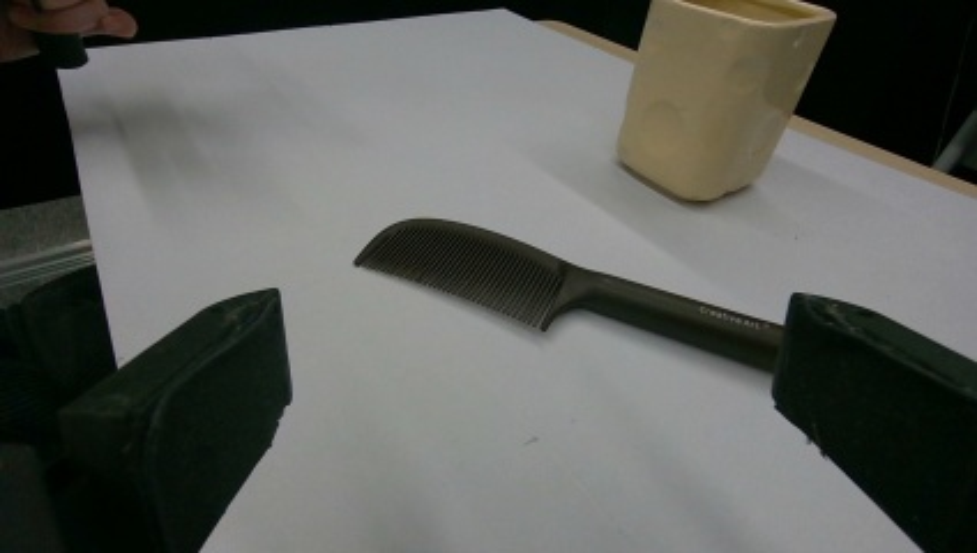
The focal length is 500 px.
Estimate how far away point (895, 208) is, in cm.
33.4
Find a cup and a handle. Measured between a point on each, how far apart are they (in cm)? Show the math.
Cup: at (731, 51), depth ≈ 25.9 cm
Handle: at (726, 332), depth ≈ 21.4 cm
Gap in the image plane ≈ 14.3 cm
Depth gap = 25.9 - 21.4 = 4.5 cm
Distance = √(gap in the image plane² + depth gap²) = √(14.3² + 4.5²) = 15.0 cm
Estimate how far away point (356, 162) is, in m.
0.335
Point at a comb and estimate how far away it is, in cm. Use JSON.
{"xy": [452, 256], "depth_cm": 25.5}
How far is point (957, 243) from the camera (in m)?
0.307
